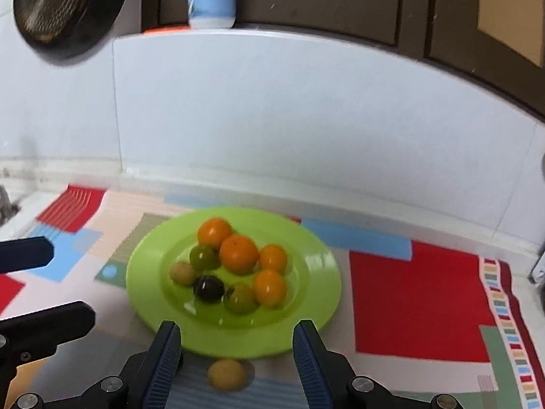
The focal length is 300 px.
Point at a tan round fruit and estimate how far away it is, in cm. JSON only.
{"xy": [226, 374], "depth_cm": 20.2}
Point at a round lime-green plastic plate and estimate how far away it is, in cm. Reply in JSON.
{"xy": [322, 297], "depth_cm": 27.4}
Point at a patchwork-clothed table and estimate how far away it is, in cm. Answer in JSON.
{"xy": [420, 297], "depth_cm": 29.4}
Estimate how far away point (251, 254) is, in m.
0.297
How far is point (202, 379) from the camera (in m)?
0.219
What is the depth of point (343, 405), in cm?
7.2
